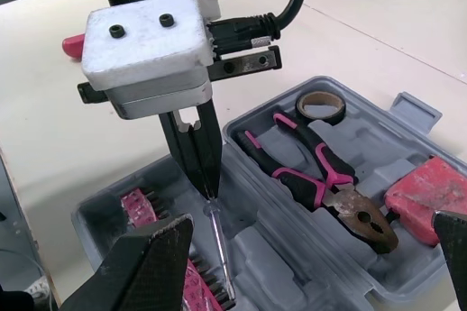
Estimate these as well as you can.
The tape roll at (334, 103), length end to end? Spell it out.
four centimetres
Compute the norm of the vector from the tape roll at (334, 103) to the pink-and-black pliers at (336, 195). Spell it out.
eleven centimetres
